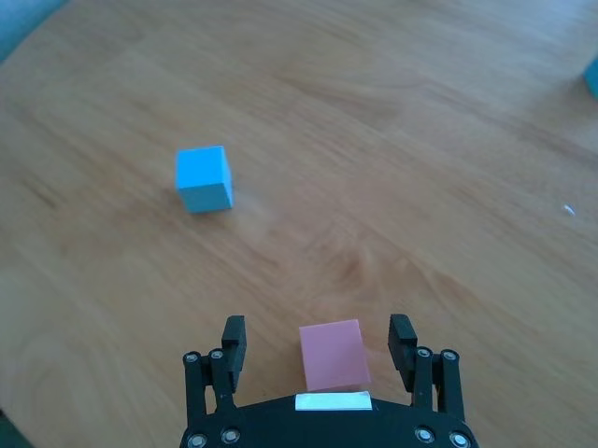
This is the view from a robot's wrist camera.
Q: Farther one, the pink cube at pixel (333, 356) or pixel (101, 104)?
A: pixel (101, 104)
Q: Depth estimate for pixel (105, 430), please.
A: 18.8 centimeters
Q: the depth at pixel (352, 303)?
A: 21.7 centimeters
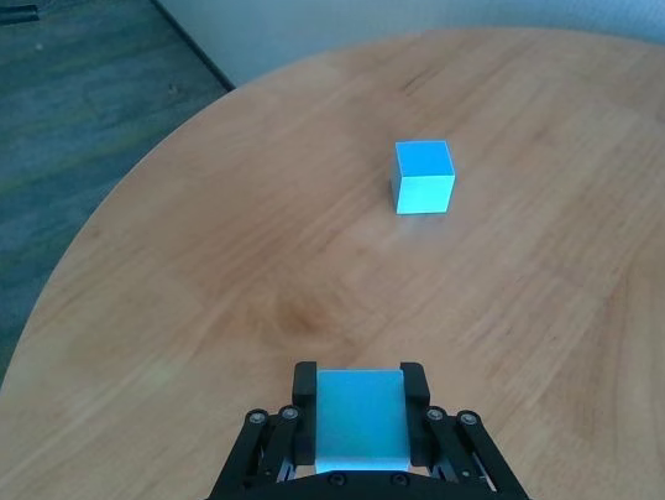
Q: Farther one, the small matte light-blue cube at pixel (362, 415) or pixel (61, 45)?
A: pixel (61, 45)
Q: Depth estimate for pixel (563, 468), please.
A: 20.4 centimeters
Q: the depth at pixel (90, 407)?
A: 22.1 centimeters
